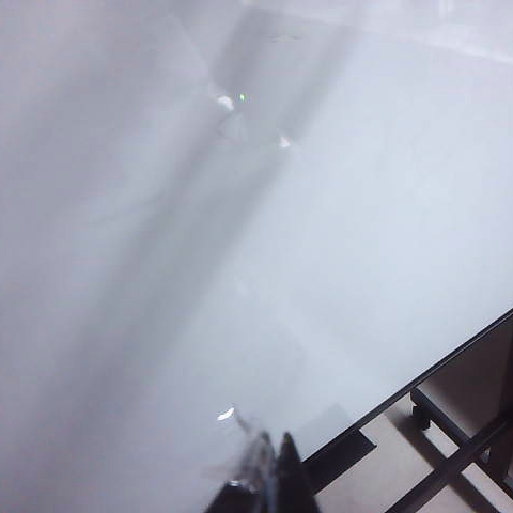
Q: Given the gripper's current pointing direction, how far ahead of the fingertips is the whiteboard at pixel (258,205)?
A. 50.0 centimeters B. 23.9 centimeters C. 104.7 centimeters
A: B
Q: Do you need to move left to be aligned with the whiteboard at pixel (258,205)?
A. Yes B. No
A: A
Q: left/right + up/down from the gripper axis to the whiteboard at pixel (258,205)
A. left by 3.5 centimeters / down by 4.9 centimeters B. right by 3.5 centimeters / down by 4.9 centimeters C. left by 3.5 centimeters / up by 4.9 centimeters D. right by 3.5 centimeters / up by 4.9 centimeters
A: A
